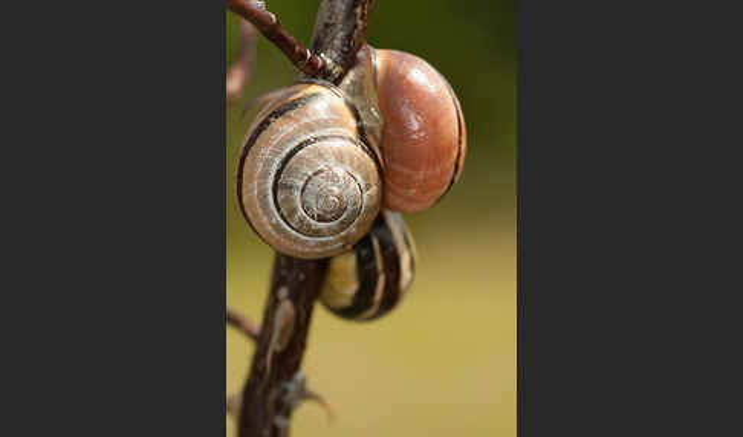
- pixel [441, 20]/the thorn at [304, 394] farther from lens: pixel [441, 20]
- the thorn at [304, 394] → the small snail shell at [309, 173] length (mm): 35
- camera-to-small snail shell at [309, 173] distance (mm): 123
- camera-to-pixel [334, 147] distance (mm): 124
